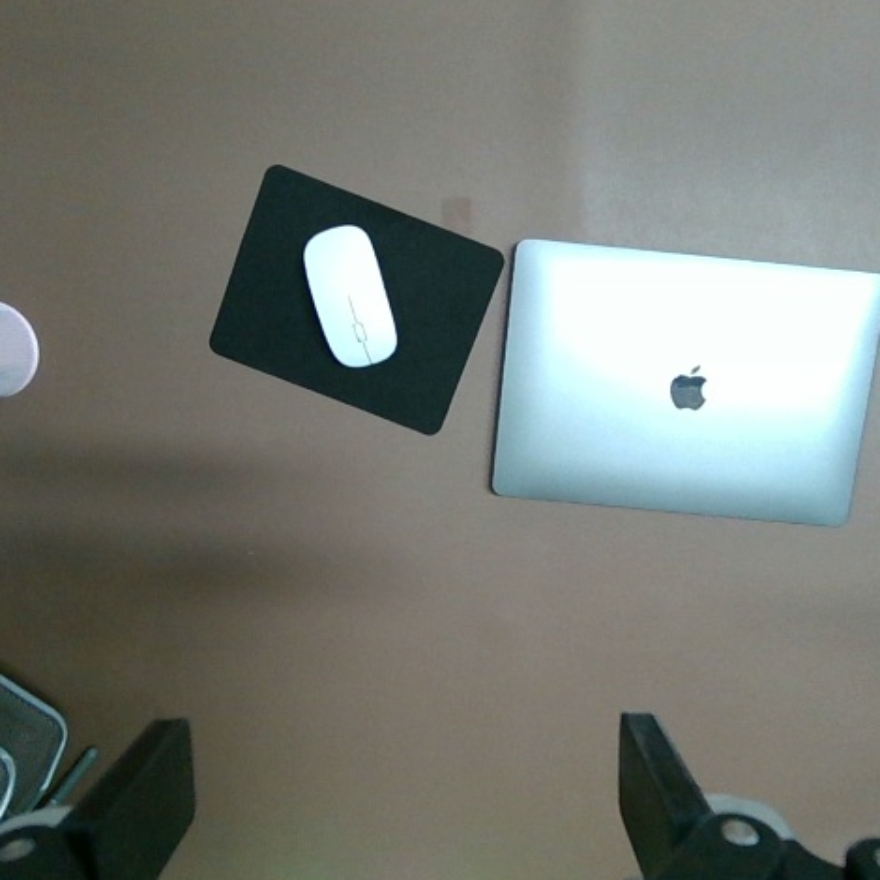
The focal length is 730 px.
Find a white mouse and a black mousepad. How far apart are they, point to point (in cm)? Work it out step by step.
White mouse: pixel (347, 289), depth ≈ 57.5 cm
Black mousepad: pixel (439, 272), depth ≈ 59.3 cm
Gap in the image plane ≈ 7.4 cm
Depth gap = 59.3 - 57.5 = 1.8 cm
Straight-line distance = √(gap in the image plane² + depth gap²) = √(7.4² + 1.8²) = 7.6 cm
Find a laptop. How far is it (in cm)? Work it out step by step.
Pixel: (676, 382)
Opposite edges: (505, 366), (866, 402)
Size in pixels = √((866 - 505)² + (402 - 366)²) = 363 px
Physical size ≈ 29.9 cm
Distance from the camera = focal length · physical size / size in pixels = 730 · 29.9 / 363 = 60.1 cm
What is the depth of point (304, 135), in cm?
58.1
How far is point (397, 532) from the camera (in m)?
0.63
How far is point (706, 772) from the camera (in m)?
0.65
